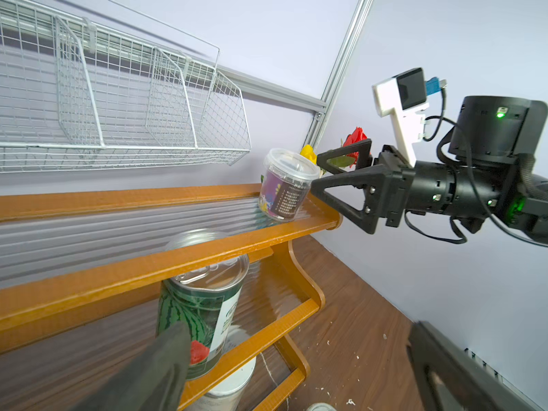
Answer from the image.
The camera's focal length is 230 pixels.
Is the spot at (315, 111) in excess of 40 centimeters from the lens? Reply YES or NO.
YES
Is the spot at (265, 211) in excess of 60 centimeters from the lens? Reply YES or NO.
NO
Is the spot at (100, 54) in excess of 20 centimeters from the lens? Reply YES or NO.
YES
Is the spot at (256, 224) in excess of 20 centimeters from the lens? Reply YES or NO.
YES
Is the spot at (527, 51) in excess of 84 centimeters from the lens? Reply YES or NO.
NO
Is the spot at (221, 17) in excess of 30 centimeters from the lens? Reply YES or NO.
YES
